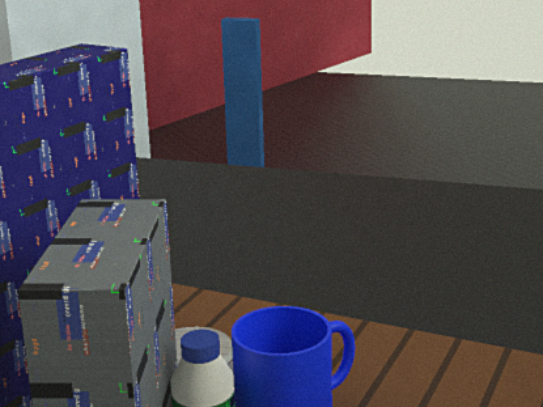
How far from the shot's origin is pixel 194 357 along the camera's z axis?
69.9cm

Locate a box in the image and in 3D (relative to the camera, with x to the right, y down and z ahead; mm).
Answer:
(104, 348), at (-106, 92, 587)

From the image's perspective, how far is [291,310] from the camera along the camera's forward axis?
79.2cm

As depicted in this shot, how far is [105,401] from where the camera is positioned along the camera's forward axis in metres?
0.60

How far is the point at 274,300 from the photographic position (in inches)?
39.84

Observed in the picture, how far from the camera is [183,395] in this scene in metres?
0.70

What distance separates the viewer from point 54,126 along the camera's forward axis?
0.77m

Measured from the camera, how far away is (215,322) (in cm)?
96.7
